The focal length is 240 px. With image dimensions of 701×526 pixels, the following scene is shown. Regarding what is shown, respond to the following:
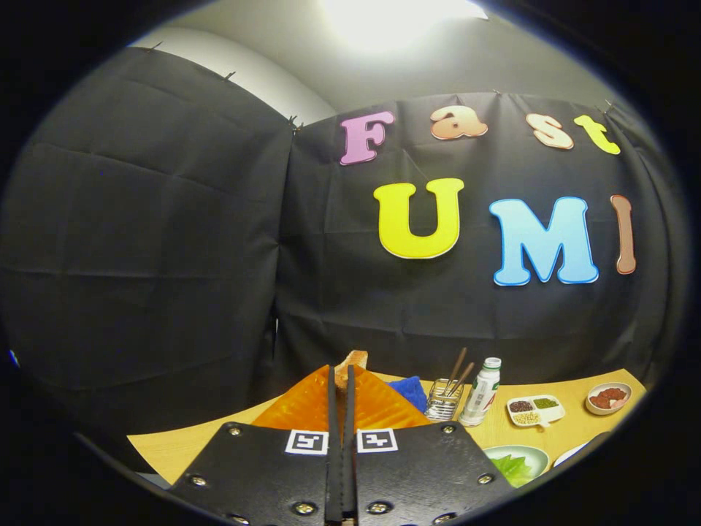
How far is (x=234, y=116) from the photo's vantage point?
2.369 feet

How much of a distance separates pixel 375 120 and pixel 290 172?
1.601ft

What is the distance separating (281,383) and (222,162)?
3.683 ft

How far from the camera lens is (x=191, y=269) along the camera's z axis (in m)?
0.663

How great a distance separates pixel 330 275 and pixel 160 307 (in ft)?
2.031

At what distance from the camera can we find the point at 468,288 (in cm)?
65.0

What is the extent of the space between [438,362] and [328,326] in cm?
42.4

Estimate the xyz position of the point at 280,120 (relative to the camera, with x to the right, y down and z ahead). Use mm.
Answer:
(-340, -818, 948)

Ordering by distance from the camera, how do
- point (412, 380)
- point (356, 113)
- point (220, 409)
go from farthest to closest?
point (356, 113) > point (220, 409) > point (412, 380)

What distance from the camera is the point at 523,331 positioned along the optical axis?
0.540 metres

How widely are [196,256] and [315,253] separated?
452 millimetres

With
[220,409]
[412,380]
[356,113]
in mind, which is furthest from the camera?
[356,113]

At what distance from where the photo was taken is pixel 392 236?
791 millimetres

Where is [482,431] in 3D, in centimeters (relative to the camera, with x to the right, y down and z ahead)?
(29.6, 41.6, 33.0)

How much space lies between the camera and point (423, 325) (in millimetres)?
701

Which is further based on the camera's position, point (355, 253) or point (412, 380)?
point (355, 253)

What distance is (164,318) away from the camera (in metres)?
0.565

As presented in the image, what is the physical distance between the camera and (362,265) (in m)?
0.832

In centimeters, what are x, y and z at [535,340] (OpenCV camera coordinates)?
(55.2, 25.4, 51.3)

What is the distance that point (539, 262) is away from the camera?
54.0 cm

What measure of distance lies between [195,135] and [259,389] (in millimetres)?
1238

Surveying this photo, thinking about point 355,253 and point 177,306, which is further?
point 355,253
